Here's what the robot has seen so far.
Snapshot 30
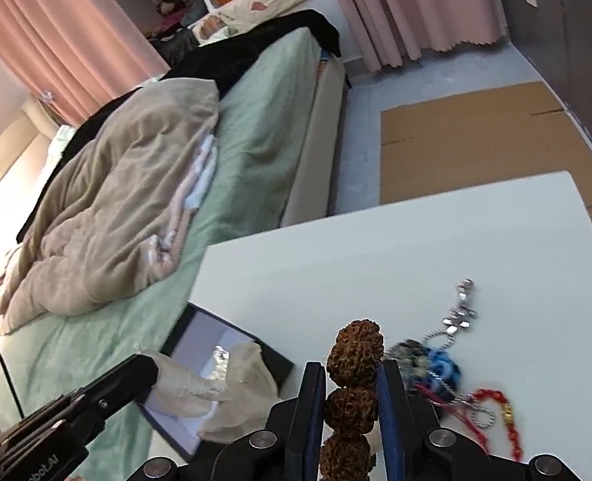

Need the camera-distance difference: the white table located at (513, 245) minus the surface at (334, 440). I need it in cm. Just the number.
14.2
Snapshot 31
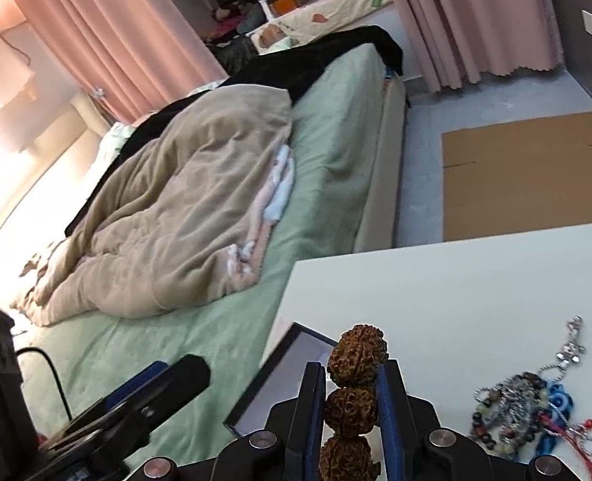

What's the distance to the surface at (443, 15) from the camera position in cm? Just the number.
118.6
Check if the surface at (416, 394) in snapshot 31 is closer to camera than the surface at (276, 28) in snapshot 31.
Yes.
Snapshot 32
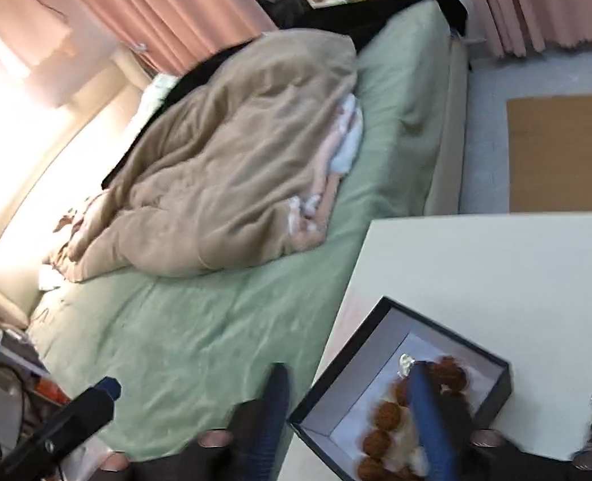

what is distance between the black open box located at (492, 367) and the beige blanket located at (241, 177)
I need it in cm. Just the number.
41.5
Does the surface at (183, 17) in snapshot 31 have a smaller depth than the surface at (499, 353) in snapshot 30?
No.
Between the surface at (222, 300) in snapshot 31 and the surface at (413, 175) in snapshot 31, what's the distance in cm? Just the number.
92.9
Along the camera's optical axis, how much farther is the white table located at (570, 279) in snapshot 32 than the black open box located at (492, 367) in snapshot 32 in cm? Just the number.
3.4
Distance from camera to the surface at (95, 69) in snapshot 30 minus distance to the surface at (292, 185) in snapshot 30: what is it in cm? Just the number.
89.2
